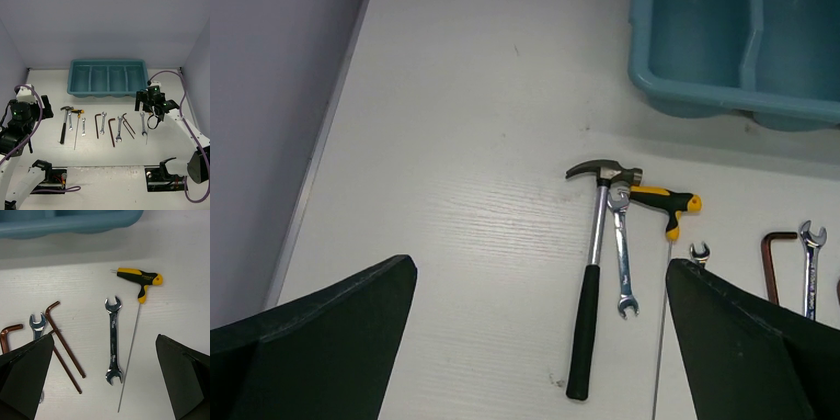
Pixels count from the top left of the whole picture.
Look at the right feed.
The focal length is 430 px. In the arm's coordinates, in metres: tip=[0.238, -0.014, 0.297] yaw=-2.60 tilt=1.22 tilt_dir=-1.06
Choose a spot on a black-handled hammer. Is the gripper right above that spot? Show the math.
Black-handled hammer: pixel (588, 310)
Going straight down, the gripper lands at: (532, 331)
Offset right in the picture ≈ 0.053 m
Offset up in the picture ≈ 0.018 m
Picture right, in the arm's axes = (cos(yaw), sin(yaw)) = (cos(-2.60), sin(-2.60)) = (-0.857, -0.516)
Picture up, in the arm's axes = (-sin(yaw), cos(yaw)) = (0.516, -0.857)
Move = offset right × picture right + offset up × picture up = 0.053 × (-0.857, -0.516) + 0.018 × (0.516, -0.857) = (-0.036, -0.043) m
New position = tip + move = (0.238, -0.014) + (-0.036, -0.043) = (0.202, -0.057) m
Distance to move = √((-0.036)² + (-0.043)²) = 0.056 m
Lined up (within 0.02 m)? 0.056 ≥ 0.02, so no
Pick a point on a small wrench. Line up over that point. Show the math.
Small wrench: pixel (623, 255)
Going straight down, the gripper lands at: (532, 331)
Offset right in the picture ≈ 0.091 m
Offset up in the picture ≈ 0.074 m
Picture right, in the arm's axes = (cos(yaw), sin(yaw)) = (cos(-2.60), sin(-2.60)) = (-0.857, -0.516)
Picture up, in the arm's axes = (-sin(yaw), cos(yaw)) = (0.516, -0.857)
Move = offset right × picture right + offset up × picture up = 0.091 × (-0.857, -0.516) + 0.074 × (0.516, -0.857) = (-0.040, -0.110) m
New position = tip + move = (0.238, -0.014) + (-0.040, -0.110) = (0.198, -0.124) m
Distance to move = √((-0.040)² + (-0.110)²) = 0.117 m
Lined up already (within 0.02 m)? 0.117 ≥ 0.02, so no
